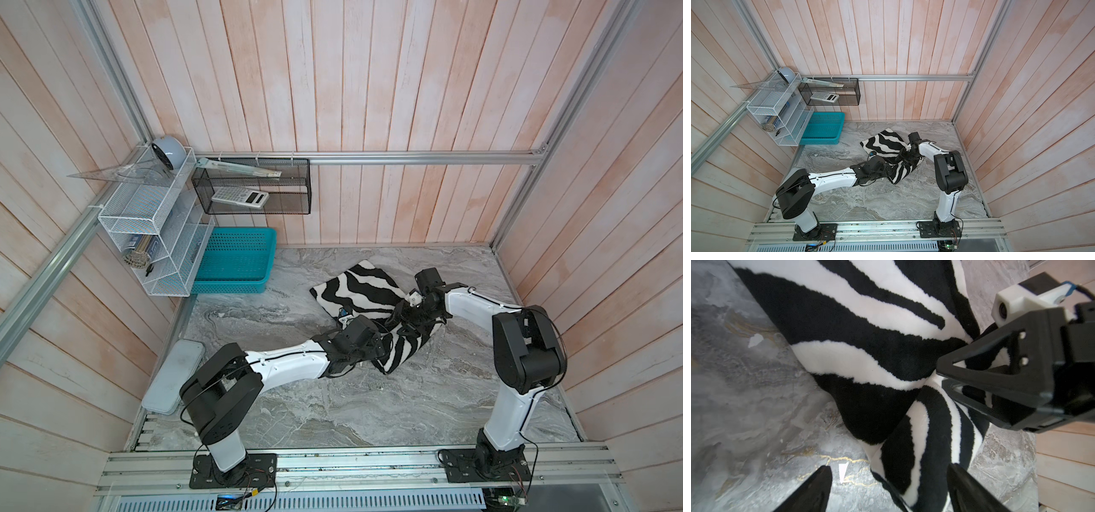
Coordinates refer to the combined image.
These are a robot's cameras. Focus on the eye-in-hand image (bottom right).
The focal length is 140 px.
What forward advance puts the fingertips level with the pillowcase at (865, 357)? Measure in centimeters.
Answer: Approx. 7cm.
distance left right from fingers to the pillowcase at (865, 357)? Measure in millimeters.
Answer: 24mm left.
